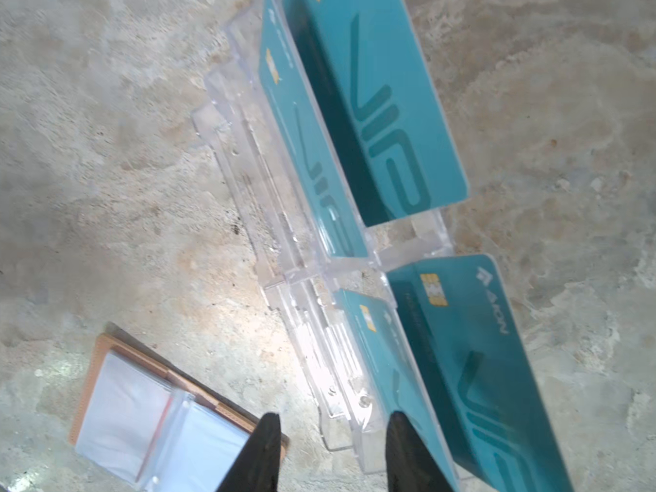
**If the goal is clearance from the teal-blue plastic card at pixel [280, 72], is the correct sideways move for the gripper right or left?**
right

**Straight-line check: does the teal credit card at pixel [341, 1] lie more than 30 centimetres from the fingertips? Reply YES or NO.**
NO.

